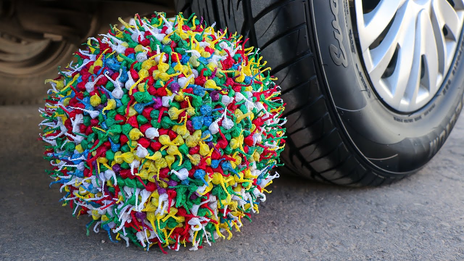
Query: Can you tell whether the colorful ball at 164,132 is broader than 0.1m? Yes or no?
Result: Yes.
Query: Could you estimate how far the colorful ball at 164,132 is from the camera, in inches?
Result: About 29.7in.
